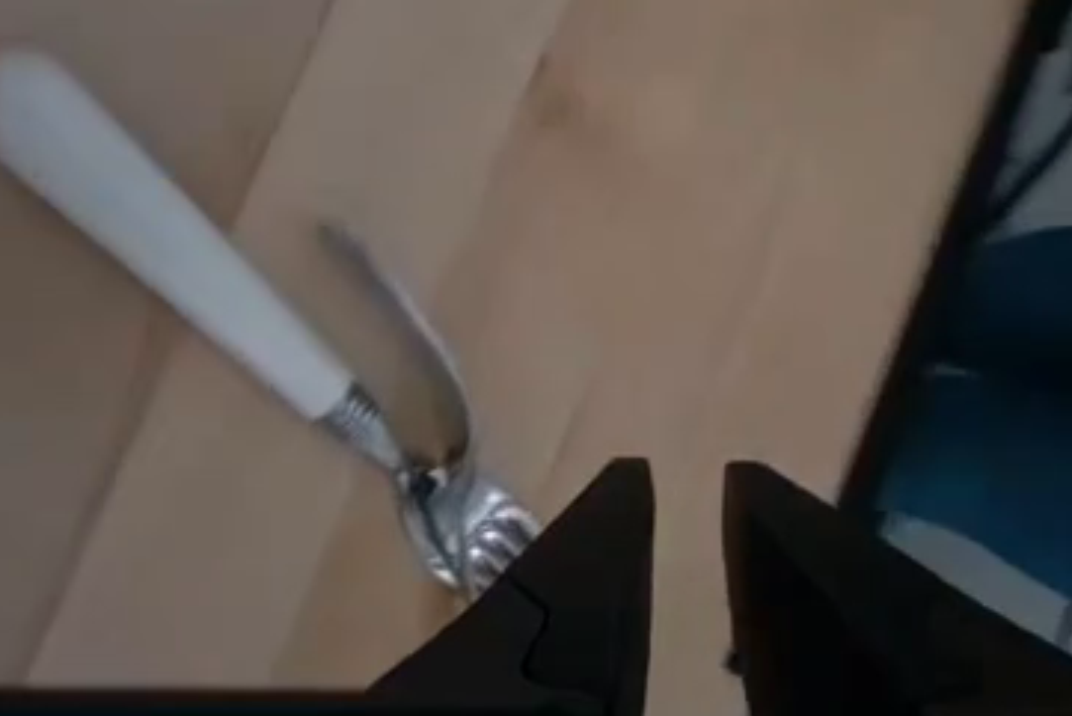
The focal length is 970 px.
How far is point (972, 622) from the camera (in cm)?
6.8
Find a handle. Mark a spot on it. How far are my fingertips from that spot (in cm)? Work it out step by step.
Where the fingertips would meet: pixel (698, 511), depth ~ 11.0 cm
Handle: pixel (46, 126), depth ~ 16.5 cm
Ahead = object depth - fingertip depth = 16.5 - 11.0 = 5.5 cm
Right of the fingertips ~ -10.8 cm
Down from the fingertips ~ -5.7 cm
Straight-line distance = sqrt(ahead**2 + right**2 + down**2) = sqrt(5.5**2 + (-10.8)**2 + (-5.7)**2) = 13.4 cm
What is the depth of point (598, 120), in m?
0.229
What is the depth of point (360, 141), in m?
0.198
